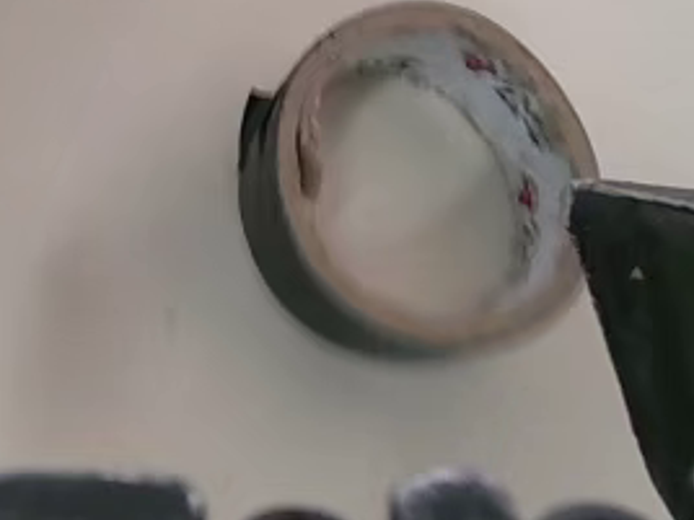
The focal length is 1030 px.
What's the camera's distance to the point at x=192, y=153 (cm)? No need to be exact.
around 14 cm

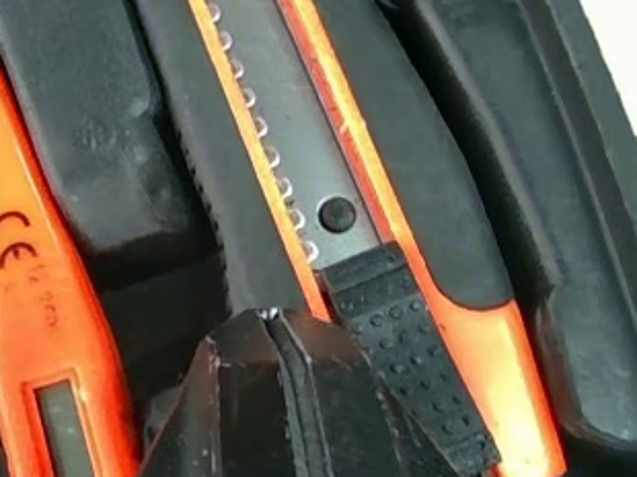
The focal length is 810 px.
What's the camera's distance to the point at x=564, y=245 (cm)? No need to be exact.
around 10 cm

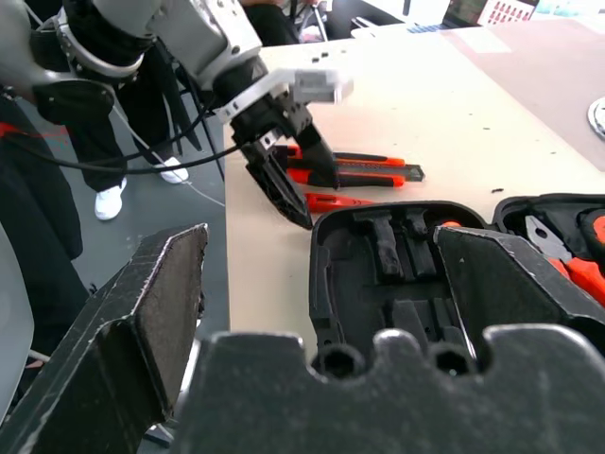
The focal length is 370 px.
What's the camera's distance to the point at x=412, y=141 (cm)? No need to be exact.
around 43 cm

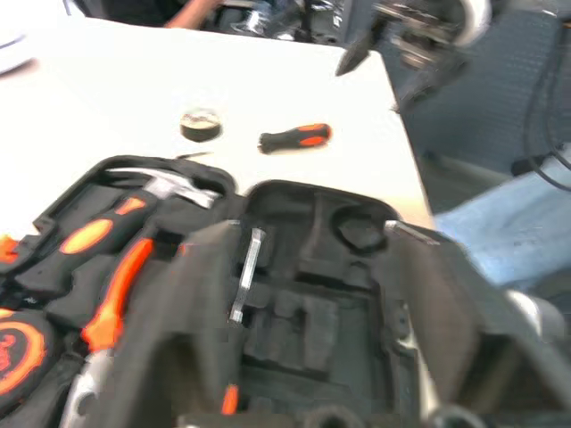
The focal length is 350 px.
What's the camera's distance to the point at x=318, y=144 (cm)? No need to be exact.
around 42 cm

